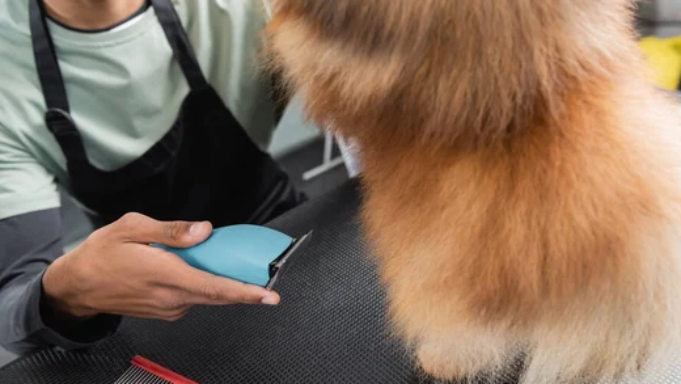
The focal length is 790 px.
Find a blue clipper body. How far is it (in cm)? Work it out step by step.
Location: (244, 253)
Edge pixels: (157, 247), (307, 244)
Size in pixels = √((307 - 157)² + (247 - 244)²) = 150 px
Physical size ≈ 10.8 cm
Depth = focal length × physical size / size in pixels = 790 × 10.8 / 150 = 56.9 cm
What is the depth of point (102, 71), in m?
0.766
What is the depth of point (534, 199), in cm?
47.9
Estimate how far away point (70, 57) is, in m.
0.746
